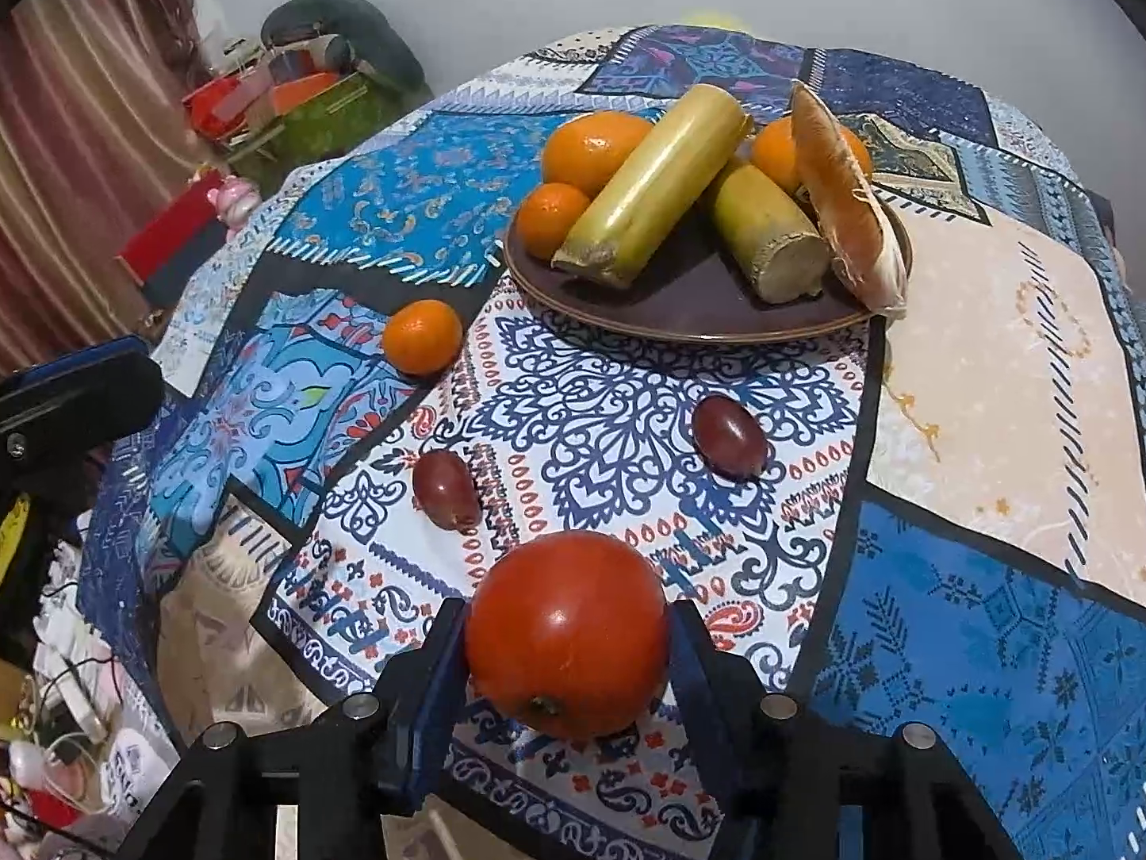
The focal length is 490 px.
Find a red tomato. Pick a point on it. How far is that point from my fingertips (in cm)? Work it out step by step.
Where the fingertips would meet: pixel (567, 630), depth ≈ 12.9 cm
Red tomato: pixel (568, 619), depth ≈ 9.5 cm
Ahead = object depth - fingertip depth = 9.5 - 12.9 = -3.4 cm
Right of the fingertips ≈ 0.0 cm
Down from the fingertips ≈ -1.2 cm
Straight-line distance = √(ahead² + right² + down²) = √((-3.4)² + 0.0² + (-1.2)²) = 3.6 cm
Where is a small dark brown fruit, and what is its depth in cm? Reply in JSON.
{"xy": [730, 443], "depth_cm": 14.1}
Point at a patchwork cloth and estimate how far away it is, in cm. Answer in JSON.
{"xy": [960, 400], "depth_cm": 14.0}
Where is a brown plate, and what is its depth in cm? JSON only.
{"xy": [691, 293], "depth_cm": 18.4}
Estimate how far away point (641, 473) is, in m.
0.153
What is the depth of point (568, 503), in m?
0.152
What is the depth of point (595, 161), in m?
0.184
